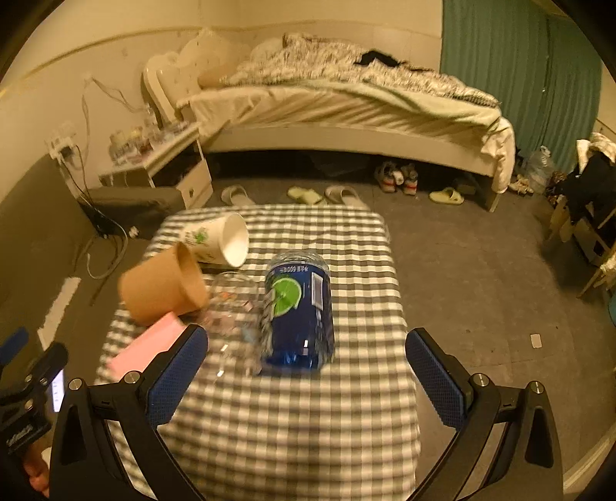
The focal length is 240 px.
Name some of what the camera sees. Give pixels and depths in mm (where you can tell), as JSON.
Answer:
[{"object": "white cup", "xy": [220, 239], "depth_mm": 268}, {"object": "glass", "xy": [231, 312]}, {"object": "table", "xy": [293, 432], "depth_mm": 184}, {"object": "brown cup", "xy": [164, 287], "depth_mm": 216}, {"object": "bottle", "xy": [298, 312], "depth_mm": 202}, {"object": "pink cup", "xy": [144, 347], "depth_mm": 184}]

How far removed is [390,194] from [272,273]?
1.224 metres

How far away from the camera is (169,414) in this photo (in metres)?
0.064

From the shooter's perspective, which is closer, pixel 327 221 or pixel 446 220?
pixel 327 221

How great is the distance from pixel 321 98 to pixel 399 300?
42.41 inches

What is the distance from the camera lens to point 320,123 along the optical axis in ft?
3.476

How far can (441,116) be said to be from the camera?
859mm

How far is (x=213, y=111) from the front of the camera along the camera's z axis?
1.066 meters

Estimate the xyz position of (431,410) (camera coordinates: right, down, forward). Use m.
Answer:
(0.399, 0.487, 0.569)

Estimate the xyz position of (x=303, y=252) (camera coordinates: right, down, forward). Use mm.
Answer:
(-6, -9, 331)

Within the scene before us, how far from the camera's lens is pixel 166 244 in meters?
0.352

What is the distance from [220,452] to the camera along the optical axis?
0.544 ft

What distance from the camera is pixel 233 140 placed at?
116.8cm

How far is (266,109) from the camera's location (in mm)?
1039

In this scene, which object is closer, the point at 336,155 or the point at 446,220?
the point at 446,220

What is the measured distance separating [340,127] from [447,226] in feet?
2.472

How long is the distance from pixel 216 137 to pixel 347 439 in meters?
1.424

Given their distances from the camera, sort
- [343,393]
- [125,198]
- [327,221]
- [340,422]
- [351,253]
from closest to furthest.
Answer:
[340,422], [343,393], [351,253], [327,221], [125,198]
